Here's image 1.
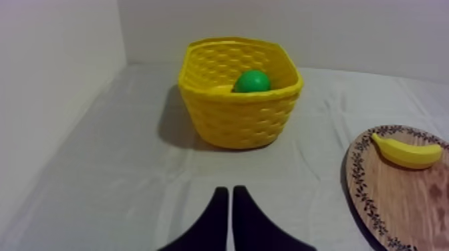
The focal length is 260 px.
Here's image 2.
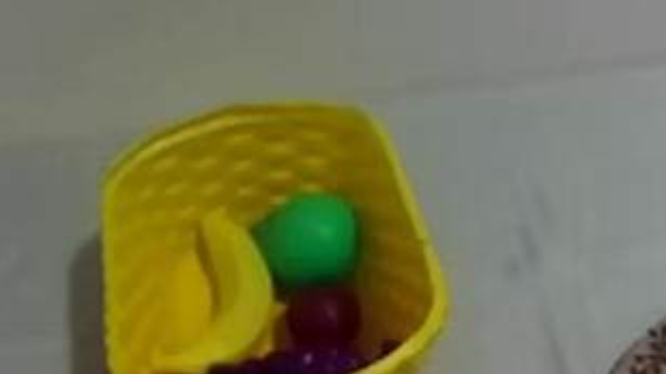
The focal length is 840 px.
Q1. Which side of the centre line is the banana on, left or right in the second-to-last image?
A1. Right

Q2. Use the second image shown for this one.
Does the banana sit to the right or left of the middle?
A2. Left

